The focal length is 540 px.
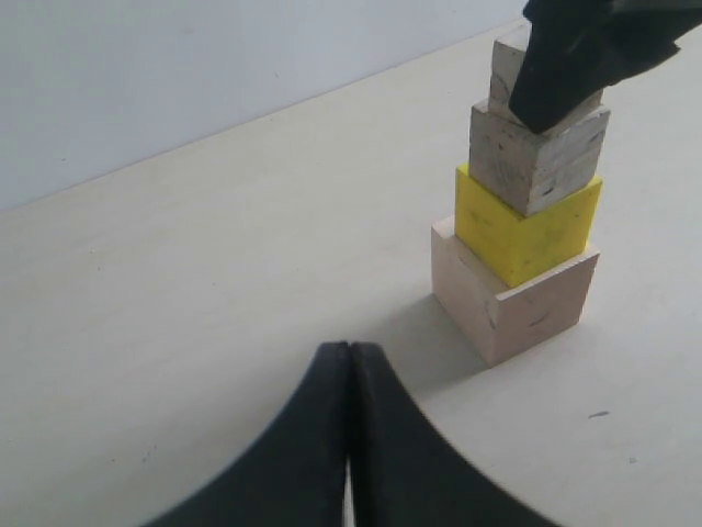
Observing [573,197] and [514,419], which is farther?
[514,419]

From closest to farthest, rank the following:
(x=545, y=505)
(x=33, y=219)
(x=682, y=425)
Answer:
(x=545, y=505)
(x=682, y=425)
(x=33, y=219)

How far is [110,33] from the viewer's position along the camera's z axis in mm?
524

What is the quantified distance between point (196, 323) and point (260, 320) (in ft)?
0.177

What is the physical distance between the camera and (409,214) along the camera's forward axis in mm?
511

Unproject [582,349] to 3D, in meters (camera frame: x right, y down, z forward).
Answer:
(0.169, 0.079, 0.393)

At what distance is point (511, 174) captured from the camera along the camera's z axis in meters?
0.287

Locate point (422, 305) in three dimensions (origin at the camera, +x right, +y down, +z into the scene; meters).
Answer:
(0.060, 0.053, 0.436)

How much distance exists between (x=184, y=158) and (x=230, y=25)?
0.502ft

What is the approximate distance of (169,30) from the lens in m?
0.548

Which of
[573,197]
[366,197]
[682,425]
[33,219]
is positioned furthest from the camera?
[33,219]

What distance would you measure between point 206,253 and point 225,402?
0.159 meters

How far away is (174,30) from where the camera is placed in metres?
0.550

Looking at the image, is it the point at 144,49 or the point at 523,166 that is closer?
the point at 523,166

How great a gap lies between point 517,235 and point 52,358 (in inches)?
14.79

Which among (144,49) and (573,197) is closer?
(573,197)

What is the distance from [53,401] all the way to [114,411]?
53 mm

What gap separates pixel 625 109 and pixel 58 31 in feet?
1.876

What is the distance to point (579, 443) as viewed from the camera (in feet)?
1.141

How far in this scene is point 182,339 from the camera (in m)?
0.440

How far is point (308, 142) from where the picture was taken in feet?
2.007

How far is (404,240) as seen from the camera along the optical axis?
48.9 cm

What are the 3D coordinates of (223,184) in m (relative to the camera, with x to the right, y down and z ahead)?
(-0.133, -0.058, 0.574)
